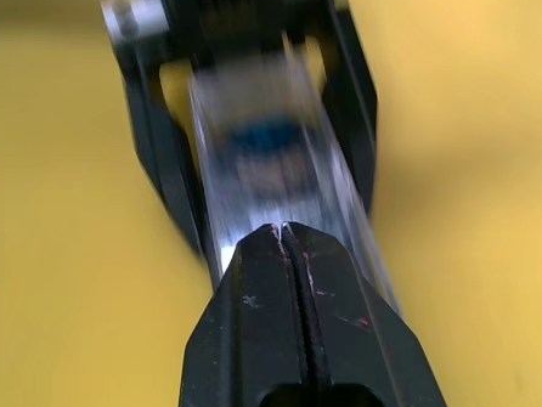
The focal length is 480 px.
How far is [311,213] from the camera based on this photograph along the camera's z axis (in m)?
0.132

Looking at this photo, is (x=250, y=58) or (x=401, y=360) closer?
(x=401, y=360)

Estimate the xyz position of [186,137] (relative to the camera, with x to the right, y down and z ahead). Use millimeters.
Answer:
(-28, -22, 159)

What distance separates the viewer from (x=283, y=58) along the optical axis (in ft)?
0.547

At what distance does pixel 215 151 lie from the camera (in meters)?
0.148

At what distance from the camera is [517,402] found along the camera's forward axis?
133 millimetres

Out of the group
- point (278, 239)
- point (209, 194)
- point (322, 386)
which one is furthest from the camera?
point (209, 194)

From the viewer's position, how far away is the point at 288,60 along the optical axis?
0.166m

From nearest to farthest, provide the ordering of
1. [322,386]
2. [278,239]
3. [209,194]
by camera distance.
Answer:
[322,386] → [278,239] → [209,194]

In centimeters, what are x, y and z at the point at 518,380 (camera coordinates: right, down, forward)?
(6.8, 4.8, 13.5)

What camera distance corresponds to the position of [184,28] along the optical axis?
0.154 m

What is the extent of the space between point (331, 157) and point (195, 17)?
6.3 cm

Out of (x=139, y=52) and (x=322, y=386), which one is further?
(x=139, y=52)

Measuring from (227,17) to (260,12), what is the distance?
0.43 inches

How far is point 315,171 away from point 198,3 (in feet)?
0.219

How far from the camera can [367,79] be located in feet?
0.526

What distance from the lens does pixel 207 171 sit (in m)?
0.145

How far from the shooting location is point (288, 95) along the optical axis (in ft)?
0.516

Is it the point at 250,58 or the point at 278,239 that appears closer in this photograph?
the point at 278,239

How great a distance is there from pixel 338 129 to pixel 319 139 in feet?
0.040

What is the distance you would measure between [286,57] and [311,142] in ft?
0.128

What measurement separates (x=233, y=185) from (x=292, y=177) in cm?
1.7

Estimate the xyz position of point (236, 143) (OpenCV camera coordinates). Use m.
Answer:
(-0.011, -0.019, 0.149)
